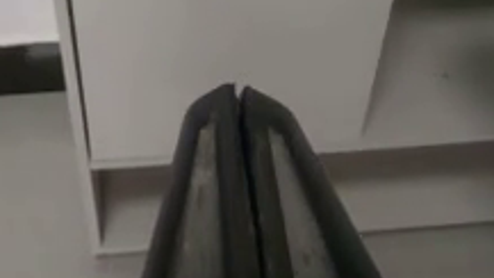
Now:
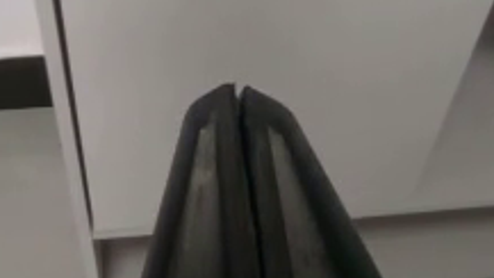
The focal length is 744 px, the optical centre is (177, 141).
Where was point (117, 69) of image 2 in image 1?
[114, 1]
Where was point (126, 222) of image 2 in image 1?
[123, 152]
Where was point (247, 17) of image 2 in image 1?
out of view
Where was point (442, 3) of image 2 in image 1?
out of view
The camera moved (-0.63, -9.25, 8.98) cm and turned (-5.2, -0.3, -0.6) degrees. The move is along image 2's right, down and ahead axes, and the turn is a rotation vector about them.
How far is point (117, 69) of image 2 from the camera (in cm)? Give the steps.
In image 1: (114, 1)
Lens distortion: small
Corrected for the turn = (114, 1) rotated by (5.2, 0.3, 0.6) degrees = (118, -71)
Disparity in y = -71 − 69 = -140 px
Pixels from centre = -71 − 141 = -212 px
Depth = (focal length × move down − pixels from centre × move ahead) / disparity = (744 × (-9.25) − (-212) × 8.98) / (-140) = (-6882 − (-1903.76)) / (-140) = -4978.24 / (-140) = 35.6 cm
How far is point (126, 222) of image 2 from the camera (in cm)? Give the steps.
In image 1: (123, 152)
Lens distortion: small
Corrected for the turn = (123, 152) rotated by (5.2, 0.3, 0.6) degrees = (127, 84)
Disparity in y = 84 − 222 = -138 px
Pixels from centre = 84 − 141 = -57 px
Depth = (focal length × move down − pixels from centre × move ahead) / disparity = (744 × (-9.25) − (-57) × 8.98) / (-138) = (-6882 − (-511.86)) / (-138) = -6370.14 / (-138) = 46.2 cm
